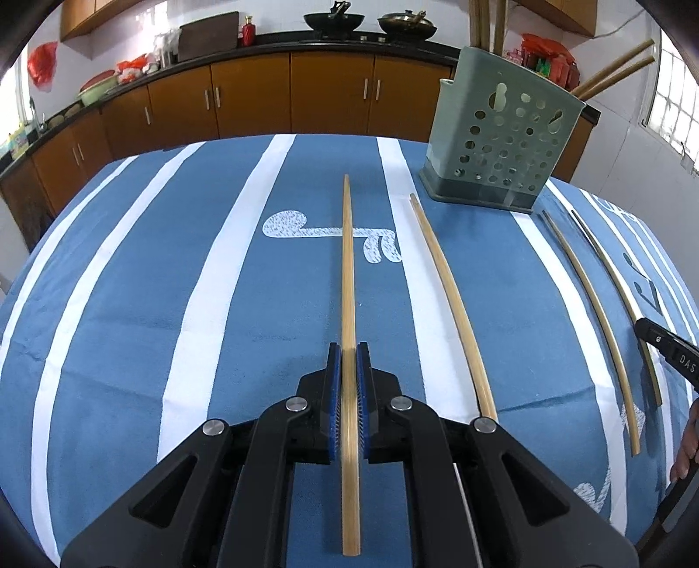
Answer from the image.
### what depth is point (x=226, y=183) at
Roughly 23.0 cm from the viewpoint.

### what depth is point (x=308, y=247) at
Roughly 17.9 cm from the viewpoint.

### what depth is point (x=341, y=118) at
Roughly 114.8 cm from the viewpoint.

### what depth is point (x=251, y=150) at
Roughly 27.8 cm from the viewpoint.

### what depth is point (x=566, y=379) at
Roughly 12.4 cm from the viewpoint.

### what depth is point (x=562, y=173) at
Roughly 134.5 cm from the viewpoint.

